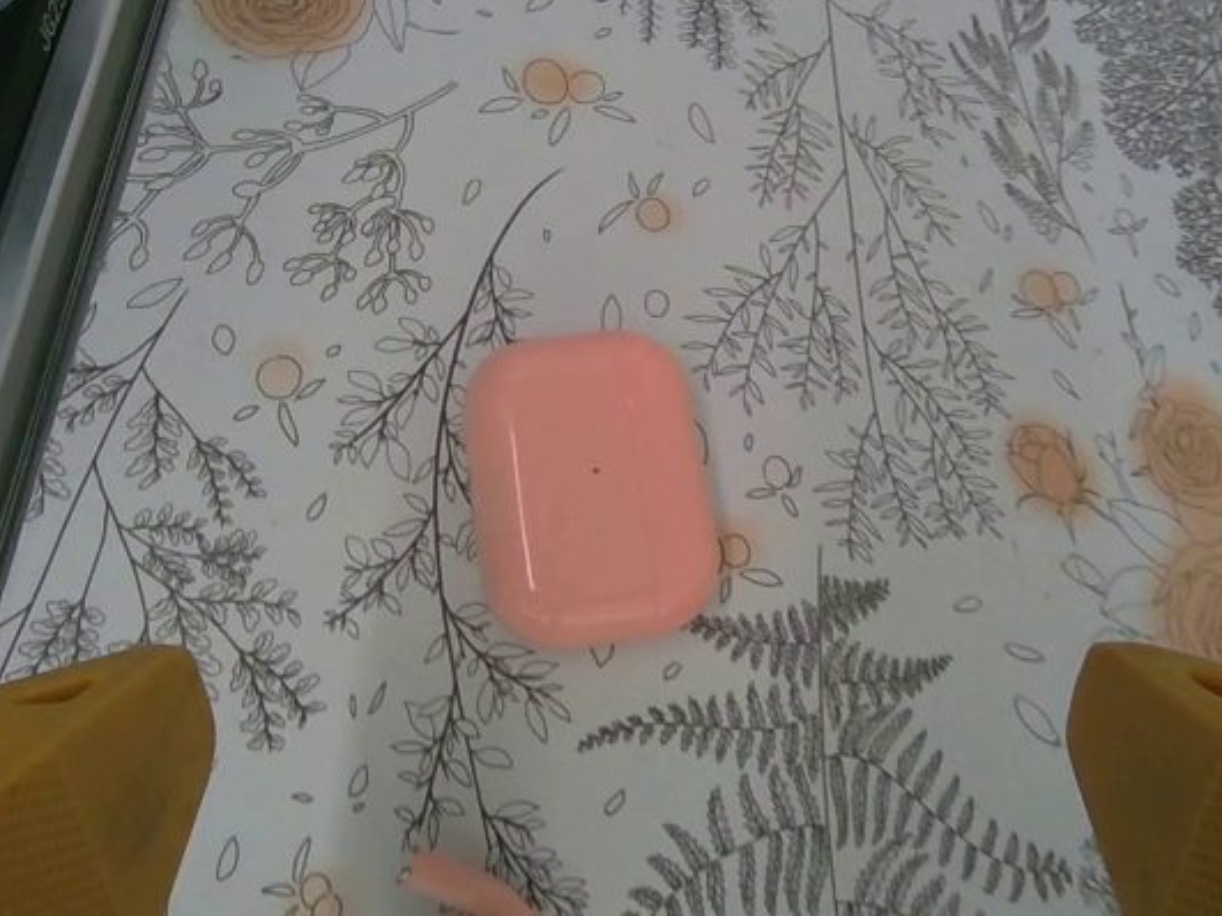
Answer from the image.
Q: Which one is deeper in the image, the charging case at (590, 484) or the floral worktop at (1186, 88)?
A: I think the floral worktop.
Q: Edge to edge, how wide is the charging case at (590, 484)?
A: Maybe 4.5 centimetres.
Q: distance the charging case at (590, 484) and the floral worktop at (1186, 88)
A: Roughly 21.4 centimetres.
